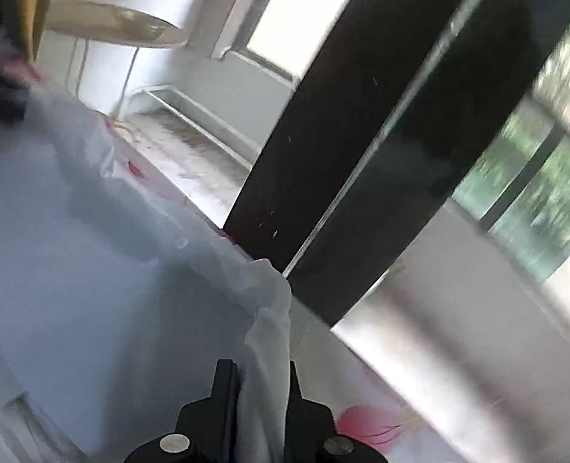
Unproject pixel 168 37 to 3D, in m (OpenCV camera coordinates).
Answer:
(-0.288, -0.515, 0.853)

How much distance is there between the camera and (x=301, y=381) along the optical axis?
196mm

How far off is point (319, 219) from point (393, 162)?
0.235 feet

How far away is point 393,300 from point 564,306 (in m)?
0.866

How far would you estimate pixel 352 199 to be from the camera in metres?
0.275

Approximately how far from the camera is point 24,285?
13.9 cm

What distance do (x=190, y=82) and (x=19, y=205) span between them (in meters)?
1.871

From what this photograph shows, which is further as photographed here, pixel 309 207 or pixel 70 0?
pixel 70 0

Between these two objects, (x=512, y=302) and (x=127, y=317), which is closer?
(x=127, y=317)

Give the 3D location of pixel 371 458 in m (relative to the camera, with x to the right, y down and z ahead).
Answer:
(0.019, 0.045, 0.065)

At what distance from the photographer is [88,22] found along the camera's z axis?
753 millimetres

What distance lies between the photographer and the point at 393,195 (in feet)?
0.874

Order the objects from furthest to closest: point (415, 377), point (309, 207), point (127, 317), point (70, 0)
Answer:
point (415, 377) → point (70, 0) → point (309, 207) → point (127, 317)

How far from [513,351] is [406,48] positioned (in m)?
1.654

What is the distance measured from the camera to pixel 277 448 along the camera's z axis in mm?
76

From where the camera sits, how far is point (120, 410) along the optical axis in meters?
0.123

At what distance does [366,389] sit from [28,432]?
18.7 cm

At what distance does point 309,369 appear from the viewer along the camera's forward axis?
0.674ft

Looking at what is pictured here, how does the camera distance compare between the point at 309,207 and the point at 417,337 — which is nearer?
the point at 309,207

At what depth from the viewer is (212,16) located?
5.201 feet

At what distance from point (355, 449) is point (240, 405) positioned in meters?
0.032

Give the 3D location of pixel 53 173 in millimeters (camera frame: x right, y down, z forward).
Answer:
(-126, -36, 178)

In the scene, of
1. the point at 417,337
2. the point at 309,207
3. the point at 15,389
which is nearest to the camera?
the point at 15,389
